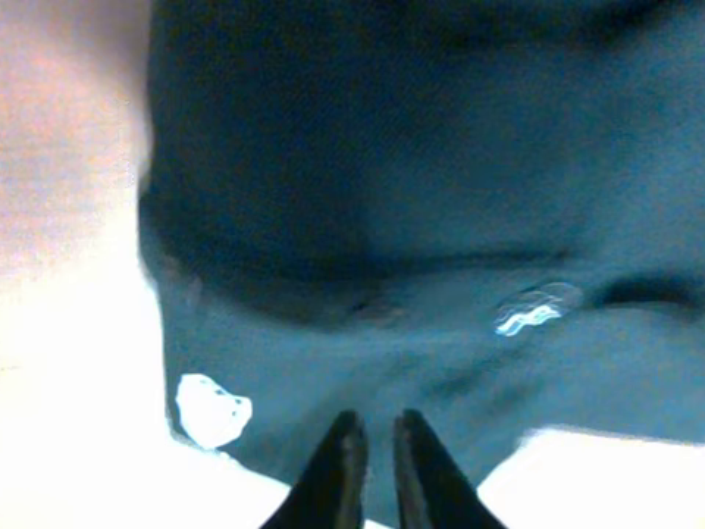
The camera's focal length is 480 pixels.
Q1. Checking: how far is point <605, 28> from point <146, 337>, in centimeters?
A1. 18.0

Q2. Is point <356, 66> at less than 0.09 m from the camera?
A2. No.

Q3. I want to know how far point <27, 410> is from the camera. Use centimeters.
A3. 17.5

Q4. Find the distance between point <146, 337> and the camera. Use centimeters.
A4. 17.1

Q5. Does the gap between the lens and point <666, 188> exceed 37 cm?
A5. No.

